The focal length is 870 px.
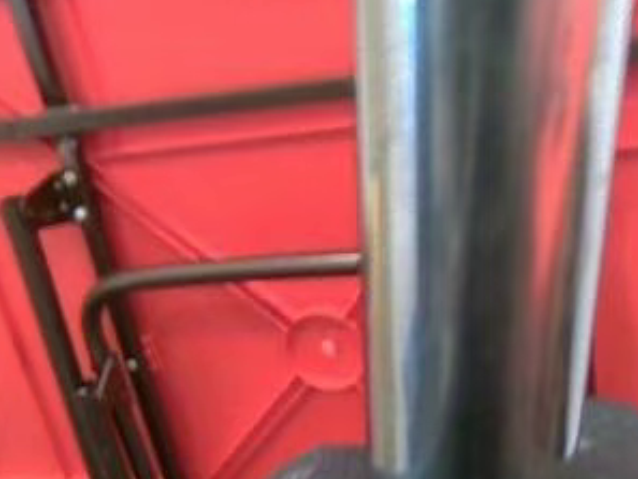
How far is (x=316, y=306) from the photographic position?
0.664m

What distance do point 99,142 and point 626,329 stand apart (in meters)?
0.408

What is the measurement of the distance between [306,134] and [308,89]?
32mm

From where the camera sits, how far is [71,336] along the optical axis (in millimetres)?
709

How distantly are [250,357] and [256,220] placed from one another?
0.123 m

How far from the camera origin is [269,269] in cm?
61.7

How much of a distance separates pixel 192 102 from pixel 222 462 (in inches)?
12.71

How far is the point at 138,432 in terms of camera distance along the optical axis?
2.394ft

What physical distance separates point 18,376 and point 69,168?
23.9 cm

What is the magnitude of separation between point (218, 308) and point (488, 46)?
0.619 m

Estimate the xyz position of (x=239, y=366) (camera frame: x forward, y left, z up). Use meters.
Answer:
(0.714, 0.065, -0.105)

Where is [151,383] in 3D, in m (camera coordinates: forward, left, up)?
(0.743, 0.143, -0.124)

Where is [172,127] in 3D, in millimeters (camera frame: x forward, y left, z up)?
(645, 105, 79)

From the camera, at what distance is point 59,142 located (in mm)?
681

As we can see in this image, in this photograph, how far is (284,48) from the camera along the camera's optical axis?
1.945 ft

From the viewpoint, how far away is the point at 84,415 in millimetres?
694

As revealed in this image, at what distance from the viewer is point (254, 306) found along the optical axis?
0.683 meters

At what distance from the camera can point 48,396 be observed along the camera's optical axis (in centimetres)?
80.3
